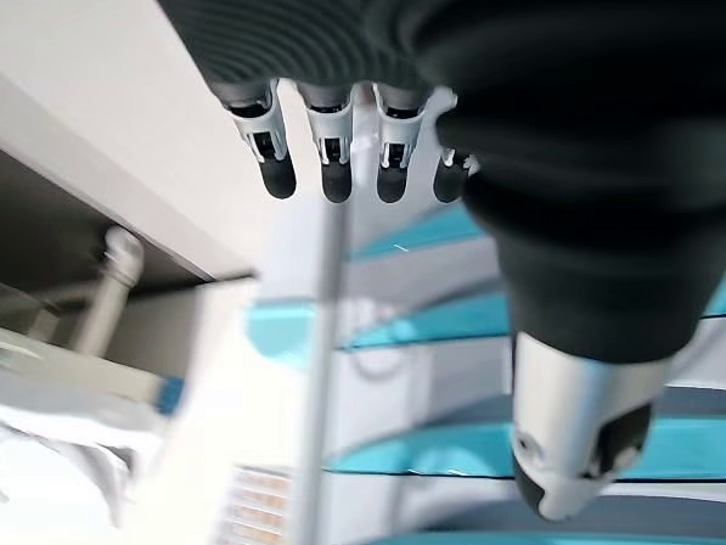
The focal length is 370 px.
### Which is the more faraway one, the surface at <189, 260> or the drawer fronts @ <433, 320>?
surface at <189, 260>

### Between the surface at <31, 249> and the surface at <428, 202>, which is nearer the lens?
surface at <428, 202>

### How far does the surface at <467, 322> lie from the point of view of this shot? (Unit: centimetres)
32.3

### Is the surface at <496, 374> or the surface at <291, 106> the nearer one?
surface at <496, 374>

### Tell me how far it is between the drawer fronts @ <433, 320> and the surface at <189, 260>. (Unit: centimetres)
98.8

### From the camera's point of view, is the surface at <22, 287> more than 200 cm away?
nope

